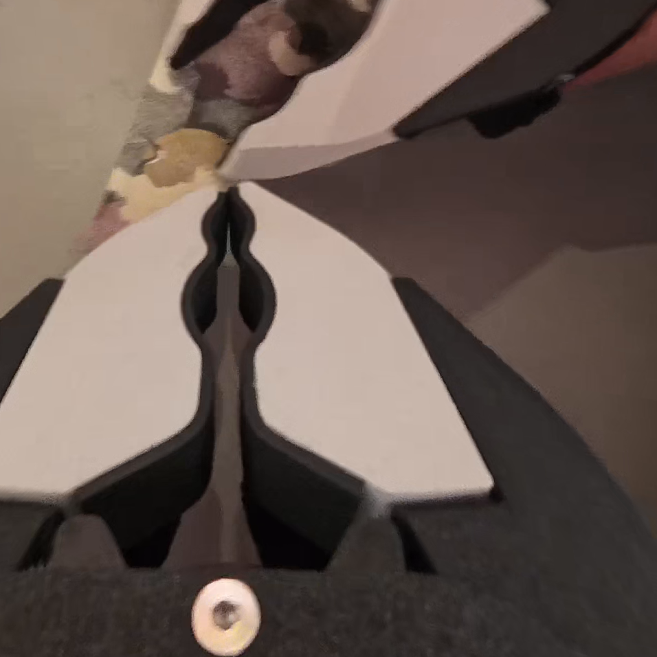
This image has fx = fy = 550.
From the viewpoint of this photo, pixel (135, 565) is 0.15 m away.
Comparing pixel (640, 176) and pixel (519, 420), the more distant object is pixel (640, 176).
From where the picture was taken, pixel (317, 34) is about 0.18 m away.
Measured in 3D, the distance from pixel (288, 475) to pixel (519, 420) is 0.03 m.
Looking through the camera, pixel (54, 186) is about 0.15 m away.
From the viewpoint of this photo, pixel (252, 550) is 0.16 m away.
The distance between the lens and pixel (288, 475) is 0.07 m.
